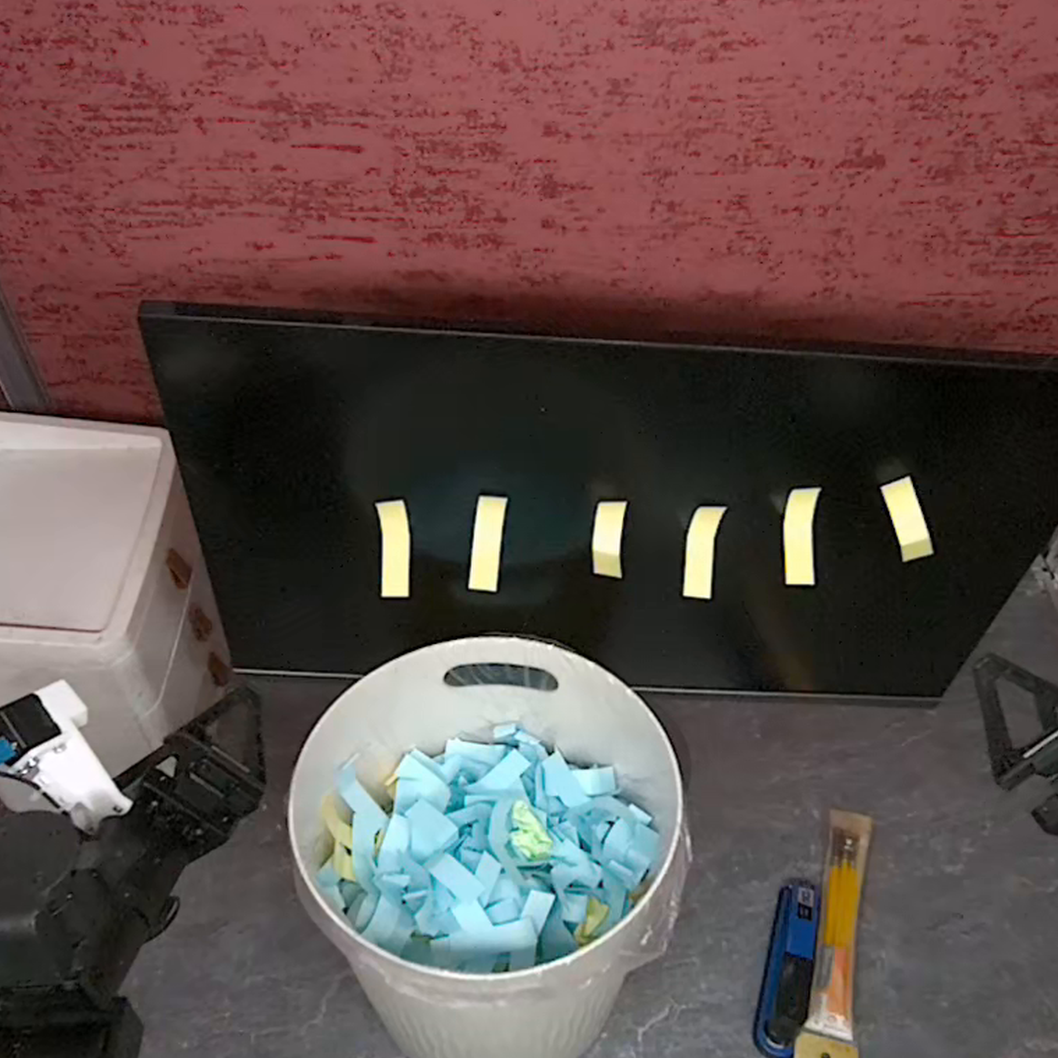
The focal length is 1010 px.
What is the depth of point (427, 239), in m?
0.961
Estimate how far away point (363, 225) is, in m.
0.948
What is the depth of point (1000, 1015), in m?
0.875
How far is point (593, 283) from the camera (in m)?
0.995
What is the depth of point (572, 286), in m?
0.999
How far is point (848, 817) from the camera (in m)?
0.993
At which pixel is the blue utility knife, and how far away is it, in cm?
(784, 990), 85.9 cm
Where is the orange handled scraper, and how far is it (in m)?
(828, 1050), 0.845 m
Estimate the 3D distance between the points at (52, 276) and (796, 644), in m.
0.845
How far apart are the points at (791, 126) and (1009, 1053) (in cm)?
81.8
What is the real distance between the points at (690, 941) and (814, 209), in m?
0.687
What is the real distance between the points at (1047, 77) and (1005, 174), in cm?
8.3
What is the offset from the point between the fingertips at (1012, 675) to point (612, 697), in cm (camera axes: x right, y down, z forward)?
-24.2, 2.1, 11.0
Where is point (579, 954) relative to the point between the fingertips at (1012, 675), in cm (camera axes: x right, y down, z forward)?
-27.3, 16.5, -3.1
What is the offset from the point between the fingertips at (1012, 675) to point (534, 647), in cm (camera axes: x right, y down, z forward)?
-29.9, -1.6, 12.0
